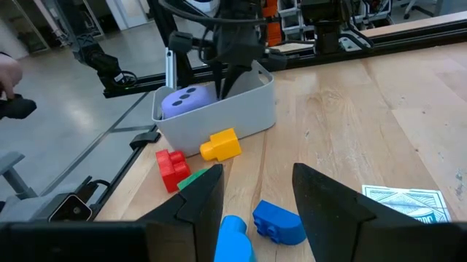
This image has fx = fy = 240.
The gripper lines up with the blue block at (x=279, y=221) by moving to the right.
toward the grey bin at (x=241, y=109), the camera-relative depth direction for the blue block at (x=279, y=221): farther
Toward the blue block at (x=279, y=221), the grey bin at (x=241, y=109) must move in the image in this vertical direction: down.
